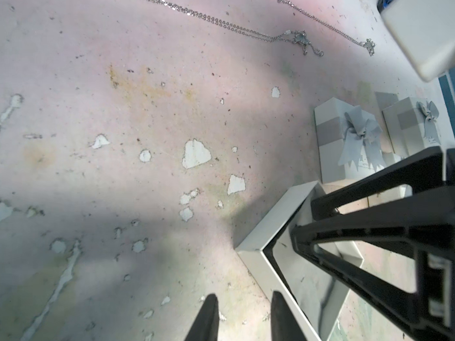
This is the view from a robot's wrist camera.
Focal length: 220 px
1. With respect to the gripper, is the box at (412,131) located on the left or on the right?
Right.
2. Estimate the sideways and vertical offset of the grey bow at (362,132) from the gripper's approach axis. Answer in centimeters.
Right: 11.4 cm; up: 2.5 cm.
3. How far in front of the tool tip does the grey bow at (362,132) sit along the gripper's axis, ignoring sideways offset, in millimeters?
About 141 mm.
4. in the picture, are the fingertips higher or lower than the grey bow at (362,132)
Lower.
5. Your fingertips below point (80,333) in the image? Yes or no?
No.
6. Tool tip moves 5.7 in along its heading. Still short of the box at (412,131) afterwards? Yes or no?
Yes.
